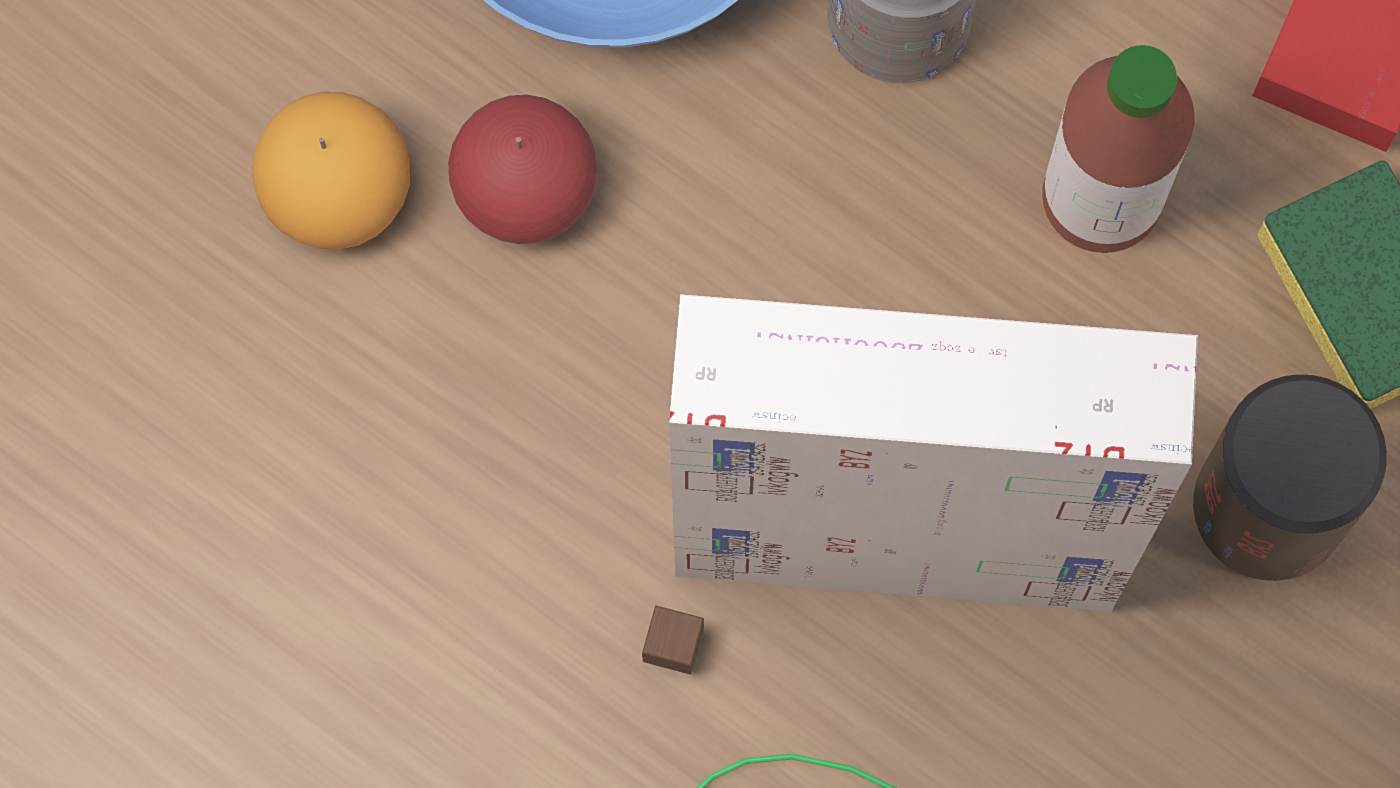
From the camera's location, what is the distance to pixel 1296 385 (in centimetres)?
159.9

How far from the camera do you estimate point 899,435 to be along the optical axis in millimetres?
1406

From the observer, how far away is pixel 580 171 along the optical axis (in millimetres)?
1686

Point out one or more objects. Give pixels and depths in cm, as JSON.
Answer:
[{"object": "box", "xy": [923, 450], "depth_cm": 141.8}, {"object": "bottle", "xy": [1118, 150], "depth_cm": 160.8}]

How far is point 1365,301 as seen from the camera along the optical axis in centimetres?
169.5

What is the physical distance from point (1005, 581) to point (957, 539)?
3.25 inches

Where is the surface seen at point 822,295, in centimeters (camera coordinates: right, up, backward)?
(6.0, 4.8, -172.6)

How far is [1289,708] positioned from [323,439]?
1.574ft

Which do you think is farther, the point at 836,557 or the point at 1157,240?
the point at 1157,240

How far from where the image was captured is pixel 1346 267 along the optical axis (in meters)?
1.699

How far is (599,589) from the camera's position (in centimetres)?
168.7

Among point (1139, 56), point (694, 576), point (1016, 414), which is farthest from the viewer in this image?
point (694, 576)

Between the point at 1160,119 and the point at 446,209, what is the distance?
1.192ft

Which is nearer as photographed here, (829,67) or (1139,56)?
(1139,56)

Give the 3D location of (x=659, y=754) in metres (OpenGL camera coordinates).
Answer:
(-0.019, -0.170, -1.666)

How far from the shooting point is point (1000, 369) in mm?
1414

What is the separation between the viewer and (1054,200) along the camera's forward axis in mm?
1706

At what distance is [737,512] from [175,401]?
320mm
